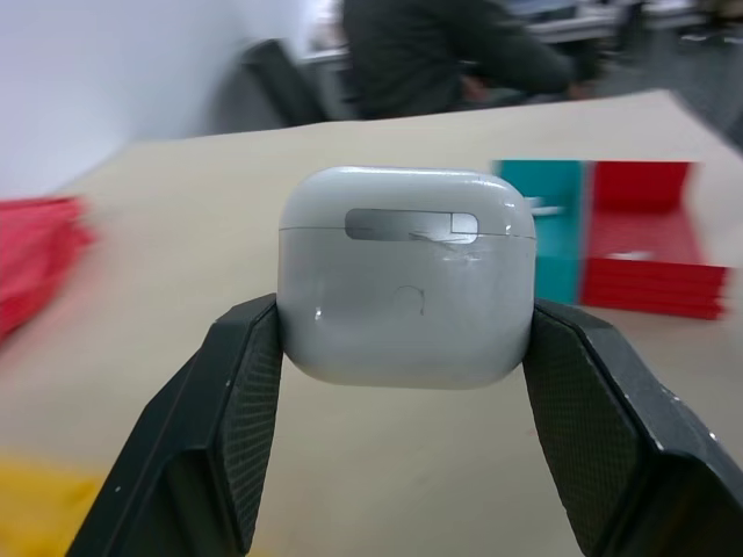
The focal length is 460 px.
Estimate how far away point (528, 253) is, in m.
0.091
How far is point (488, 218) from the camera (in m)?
0.088
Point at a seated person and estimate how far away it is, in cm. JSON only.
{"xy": [453, 48], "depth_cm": 91.7}
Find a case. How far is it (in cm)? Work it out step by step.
Pixel: (406, 272)
Edge pixels: (278, 273), (535, 283)
Apparent size = sqrt((535 - 278)^2 + (283 - 273)^2) = 257 px
Real size: about 5.2 cm
Distance from the camera = focal length * real size / apparent size = 460 * 5.2 / 257 = 9.3 cm
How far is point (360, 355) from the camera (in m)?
0.090
